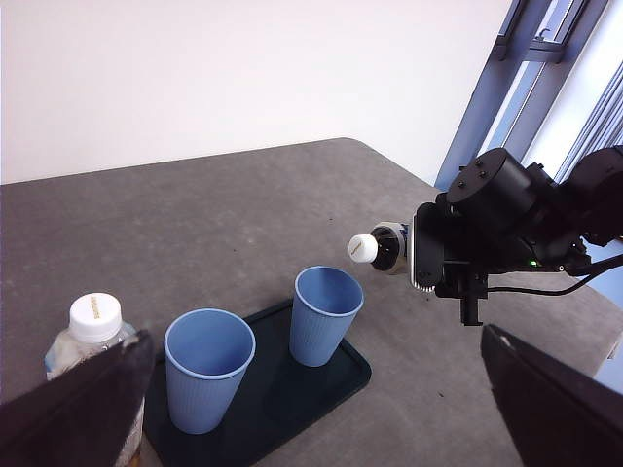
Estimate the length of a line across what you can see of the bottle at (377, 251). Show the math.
Real size: about 5.1 cm
Edge pixels: (377, 269), (379, 223)
Apparent size = sqrt((379 - 377)^2 + (269 - 223)^2) = 46 px
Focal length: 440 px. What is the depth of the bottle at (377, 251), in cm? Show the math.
Depth = focal length * real size / apparent size = 440 * 5.1 / 46 = 48.8 cm
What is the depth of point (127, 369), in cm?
10.6
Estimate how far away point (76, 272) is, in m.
0.598
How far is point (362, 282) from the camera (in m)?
0.735
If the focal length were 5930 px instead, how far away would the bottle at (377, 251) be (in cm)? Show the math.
Depth = focal length * real size / apparent size = 5930 * 5.1 / 46 = 657.5 cm
